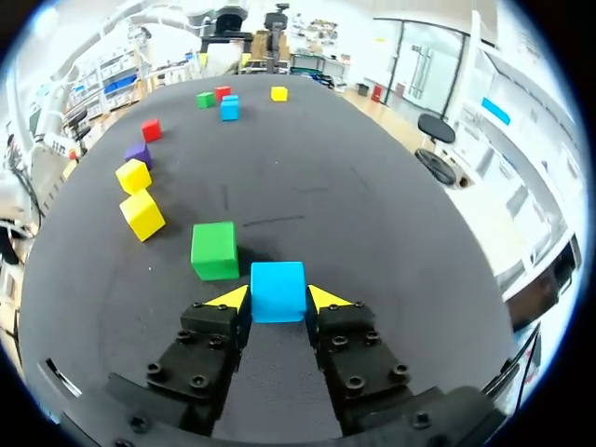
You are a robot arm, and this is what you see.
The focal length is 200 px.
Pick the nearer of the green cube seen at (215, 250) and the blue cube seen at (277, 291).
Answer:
blue cube
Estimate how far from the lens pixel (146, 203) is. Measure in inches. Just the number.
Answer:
5.4
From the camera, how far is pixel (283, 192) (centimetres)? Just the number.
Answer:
20.7
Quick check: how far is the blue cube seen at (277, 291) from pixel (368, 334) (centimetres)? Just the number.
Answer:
5.1
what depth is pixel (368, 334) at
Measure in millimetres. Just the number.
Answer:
62
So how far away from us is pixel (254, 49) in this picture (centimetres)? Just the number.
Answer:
255.7
